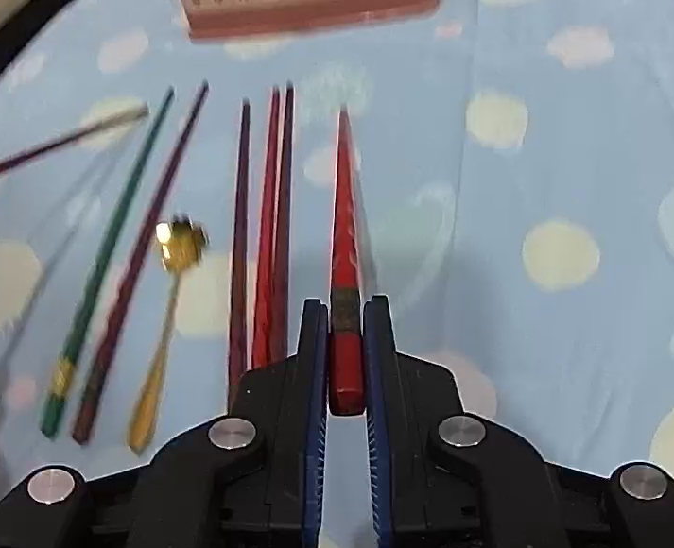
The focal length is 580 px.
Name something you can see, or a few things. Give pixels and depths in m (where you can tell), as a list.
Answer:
- green chopstick (103, 254): 0.303 m
- cloth (629, 145): 0.260 m
- bright red chopstick (345, 220)
- gold spoon (170, 305): 0.274 m

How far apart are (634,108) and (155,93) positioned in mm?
305

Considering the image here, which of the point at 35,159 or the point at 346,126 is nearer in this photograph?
the point at 346,126

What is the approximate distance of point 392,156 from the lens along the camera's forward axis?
29.4 centimetres

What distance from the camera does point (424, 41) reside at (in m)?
0.34

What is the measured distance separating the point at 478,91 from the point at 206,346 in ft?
0.64

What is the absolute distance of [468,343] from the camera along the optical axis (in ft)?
0.75

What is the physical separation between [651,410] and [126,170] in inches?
12.08

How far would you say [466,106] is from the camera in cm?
30.1

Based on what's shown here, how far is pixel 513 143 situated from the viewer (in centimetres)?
27.8

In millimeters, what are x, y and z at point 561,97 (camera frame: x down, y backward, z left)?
(-92, -288, -122)

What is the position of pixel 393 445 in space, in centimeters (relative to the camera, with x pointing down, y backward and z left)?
(2.4, -7.9, -0.8)

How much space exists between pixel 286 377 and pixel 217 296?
0.18m

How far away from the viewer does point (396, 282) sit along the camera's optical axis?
0.828ft

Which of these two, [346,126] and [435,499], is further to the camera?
[346,126]

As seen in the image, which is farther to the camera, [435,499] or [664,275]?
[664,275]

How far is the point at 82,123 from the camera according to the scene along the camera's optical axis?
37.7cm

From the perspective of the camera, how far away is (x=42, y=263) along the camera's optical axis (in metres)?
0.31
